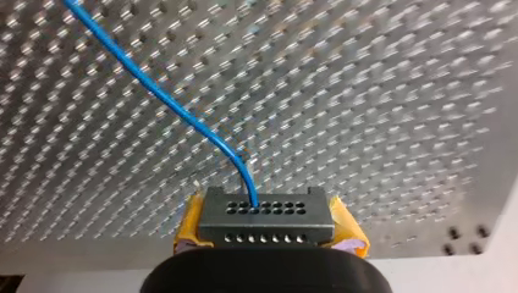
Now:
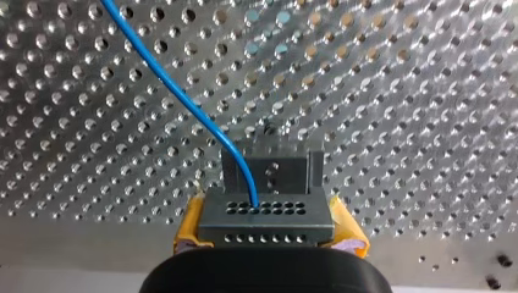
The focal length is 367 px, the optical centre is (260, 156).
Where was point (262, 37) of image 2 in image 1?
[223, 93]
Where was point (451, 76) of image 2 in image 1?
[385, 106]
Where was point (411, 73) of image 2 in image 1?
[351, 108]
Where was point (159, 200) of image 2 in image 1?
[162, 217]
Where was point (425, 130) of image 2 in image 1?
[371, 146]
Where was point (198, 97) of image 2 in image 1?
[179, 141]
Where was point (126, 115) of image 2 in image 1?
[123, 159]
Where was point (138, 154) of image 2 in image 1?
[138, 186]
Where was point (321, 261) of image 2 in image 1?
on the gripper
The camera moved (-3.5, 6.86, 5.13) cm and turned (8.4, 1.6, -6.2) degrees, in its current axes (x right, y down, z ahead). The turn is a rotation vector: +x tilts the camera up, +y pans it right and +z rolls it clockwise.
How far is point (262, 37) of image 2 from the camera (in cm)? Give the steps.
Same point in image 1: (223, 93)
Lens distortion: small
With the camera's turn undone = (223, 93) rotated by (-8.4, -1.6, 6.2) degrees = (217, 143)
Shift in y = 143 - 37 = 106 px
Pixels from centre = 143 - 156 = -13 px
Depth = (focal length * move down - pixels from centre * move ahead) / shift = (367 * 6.86 - (-13) * 5.13) / 106 = (2517.62 - (-66.69)) / 106 = 2584.31 / 106 = 24.4 cm
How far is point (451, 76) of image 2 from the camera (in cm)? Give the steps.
Same point in image 1: (385, 106)
Lens distortion: small
With the camera's turn undone = (385, 106) rotated by (-8.4, -1.6, 6.2) degrees = (375, 173)
Shift in y = 173 - 76 = 97 px
Pixels from centre = 173 - 156 = 17 px
Depth = (focal length * move down - pixels from centre * move ahead) / shift = (367 * 6.86 - 17 * 5.13) / 97 = (2517.62 - 87.21) / 97 = 2430.41 / 97 = 25.1 cm
